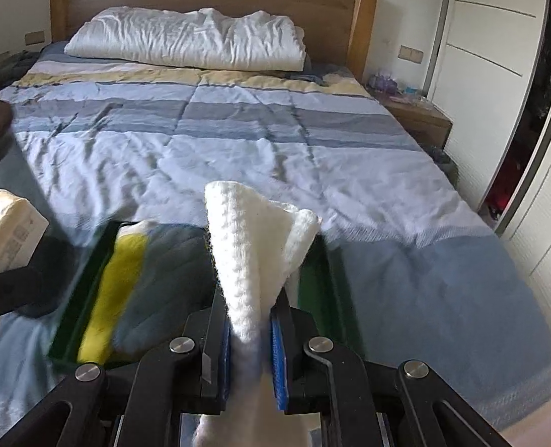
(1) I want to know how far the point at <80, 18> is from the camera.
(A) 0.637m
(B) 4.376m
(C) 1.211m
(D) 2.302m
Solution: C
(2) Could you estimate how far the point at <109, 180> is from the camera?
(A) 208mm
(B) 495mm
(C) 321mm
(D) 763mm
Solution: B
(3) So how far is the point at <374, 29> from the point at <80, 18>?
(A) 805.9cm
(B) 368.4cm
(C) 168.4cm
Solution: C
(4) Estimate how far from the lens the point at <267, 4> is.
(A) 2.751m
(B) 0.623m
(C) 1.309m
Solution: C
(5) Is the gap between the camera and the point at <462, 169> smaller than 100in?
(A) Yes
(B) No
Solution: A
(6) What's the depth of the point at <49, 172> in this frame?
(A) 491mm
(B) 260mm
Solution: A
